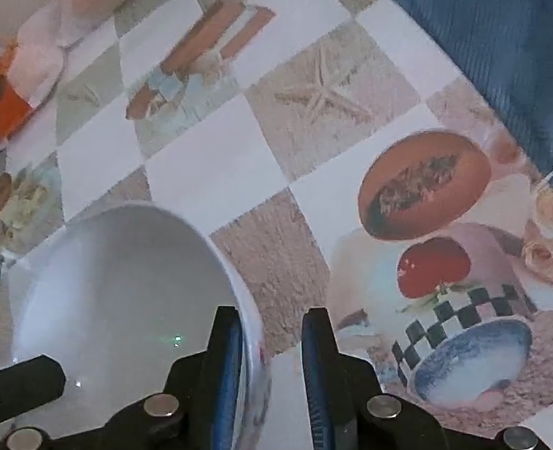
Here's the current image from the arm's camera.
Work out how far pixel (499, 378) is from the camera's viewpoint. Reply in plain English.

Relative to the camera, pixel (499, 378) sits at a depth of 128 millimeters.

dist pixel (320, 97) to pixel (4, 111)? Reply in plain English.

Straight-line distance, pixel (320, 97) to pixel (4, 111): 258 millimeters.

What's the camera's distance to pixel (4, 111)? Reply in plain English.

The depth of pixel (4, 111) is 298 millimeters.

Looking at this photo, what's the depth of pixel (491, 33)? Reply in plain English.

By my estimate, pixel (491, 33) is 164 millimeters from the camera.

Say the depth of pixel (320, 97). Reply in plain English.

By my estimate, pixel (320, 97) is 193 millimeters from the camera.

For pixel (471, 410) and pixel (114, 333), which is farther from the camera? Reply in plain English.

Between pixel (471, 410) and pixel (114, 333), the object deeper in the scene is pixel (114, 333).

